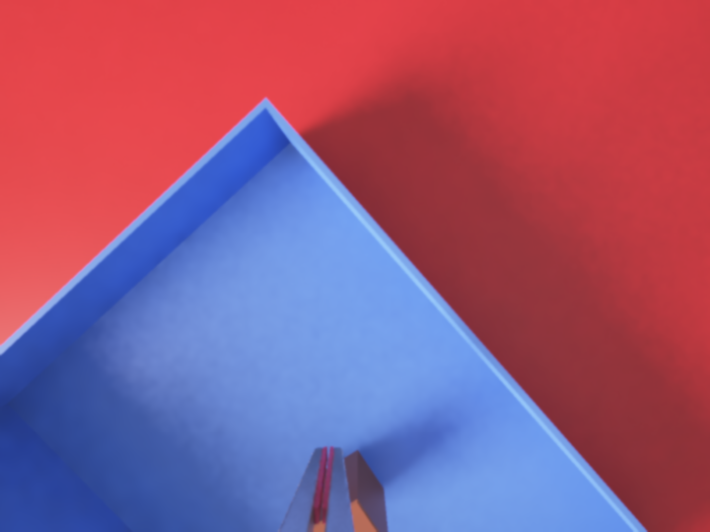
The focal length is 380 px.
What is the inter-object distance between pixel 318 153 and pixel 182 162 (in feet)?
0.215

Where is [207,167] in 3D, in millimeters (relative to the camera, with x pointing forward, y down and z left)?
(137, -35, 53)

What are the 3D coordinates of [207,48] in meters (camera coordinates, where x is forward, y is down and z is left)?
(0.181, -0.103, 0.070)

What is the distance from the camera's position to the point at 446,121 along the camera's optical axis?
0.182m

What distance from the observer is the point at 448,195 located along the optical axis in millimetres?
185

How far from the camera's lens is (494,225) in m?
0.186

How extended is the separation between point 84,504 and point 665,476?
292mm

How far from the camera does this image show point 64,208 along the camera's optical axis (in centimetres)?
18.7

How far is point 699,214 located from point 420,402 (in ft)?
0.534

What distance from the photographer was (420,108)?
18.2 centimetres

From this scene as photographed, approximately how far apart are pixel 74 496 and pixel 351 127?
0.225 m

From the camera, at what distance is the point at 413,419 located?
0.626ft

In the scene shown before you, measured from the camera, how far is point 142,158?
185 millimetres

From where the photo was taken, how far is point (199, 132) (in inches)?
7.23
